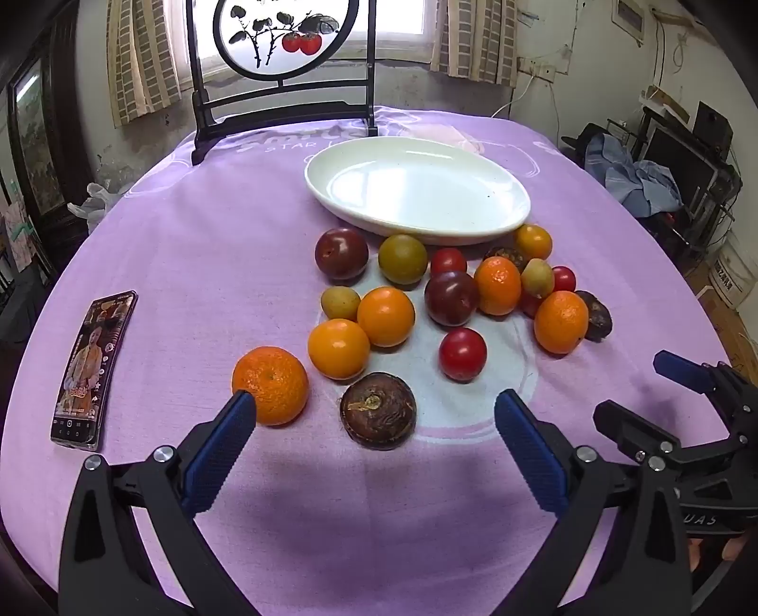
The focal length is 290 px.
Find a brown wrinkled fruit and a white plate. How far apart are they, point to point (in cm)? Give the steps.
Brown wrinkled fruit: pixel (377, 407), depth ≈ 14.5 cm
White plate: pixel (440, 193), depth ≈ 32.2 cm
Offset in the image plane ≈ 20.5 cm
Depth offset = 32.2 - 14.5 = 17.7 cm
Distance = sqrt(offset in the image plane^2 + depth offset^2) = sqrt(20.5^2 + 17.7^2) = 27.1 cm
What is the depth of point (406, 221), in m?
0.274
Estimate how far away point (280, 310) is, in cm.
21.0
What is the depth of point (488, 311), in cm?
20.2
